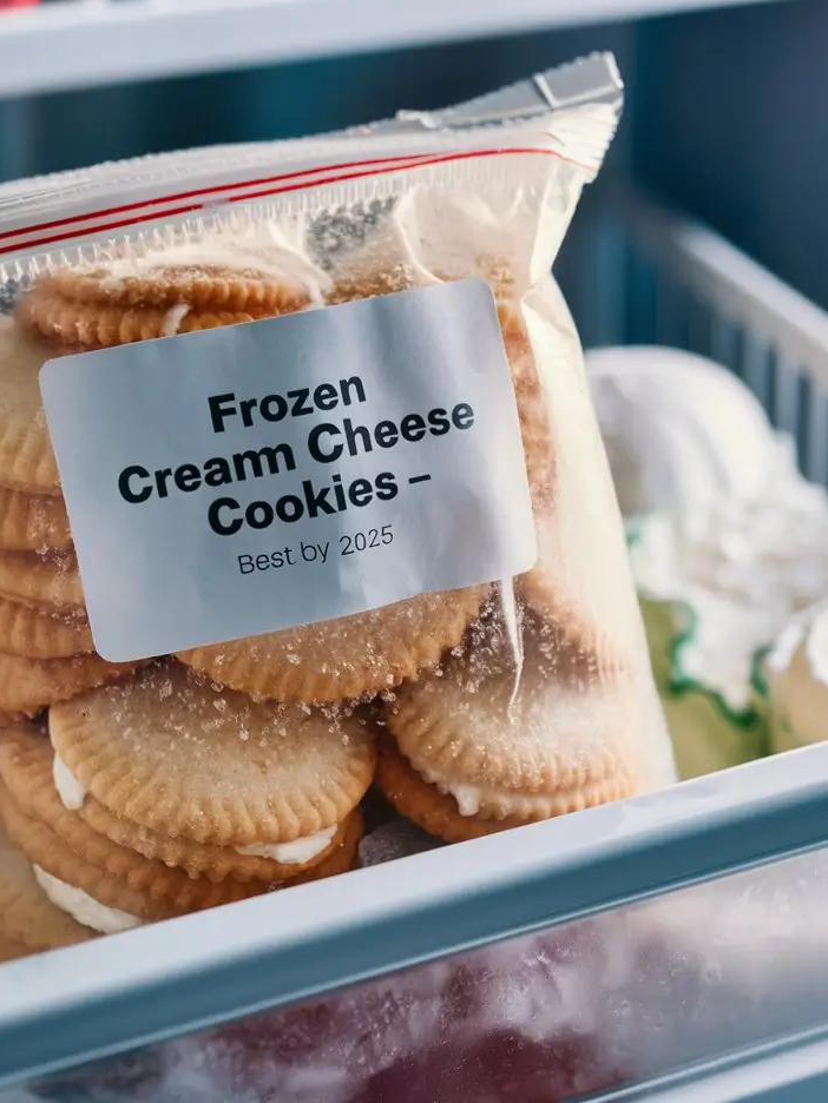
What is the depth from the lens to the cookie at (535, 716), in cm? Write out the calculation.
Edge pixels: (384, 717), (638, 717)
Actual size parallel to the image plane ≈ 9.0 cm
Size in the image = 638 - 384 = 254 px
Focal length ≈ 1510 px
Distance from the camera = focal length × actual size / size in the image = 1510 × 9.0 / 254 = 53.5 cm
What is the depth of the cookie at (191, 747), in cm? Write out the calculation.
Edge pixels: (48, 714), (360, 800)
Actual size parallel to the image plane ≈ 10.9 cm
Size in the image = √((360 - 48)² + (800 - 714)²) = 324 px
Distance from the camera = focal length × actual size / size in the image = 1510 × 10.9 / 324 = 50.8 cm
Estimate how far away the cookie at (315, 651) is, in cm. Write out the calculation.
Edge pixels: (182, 663), (490, 589)
Actual size parallel to the image plane ≈ 10.8 cm
Size in the image = √((490 - 182)² + (663 - 589)²) = 317 px
Distance from the camera = focal length × actual size / size in the image = 1510 × 10.8 / 317 = 51.4 cm
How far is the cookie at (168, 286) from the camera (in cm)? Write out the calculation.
Edge pixels: (33, 284), (308, 295)
Actual size parallel to the image plane ≈ 9.5 cm
Size in the image = √((308 - 33)² + (295 - 284)²) = 275 px
Distance from the camera = focal length × actual size / size in the image = 1510 × 9.5 / 275 = 52.2 cm
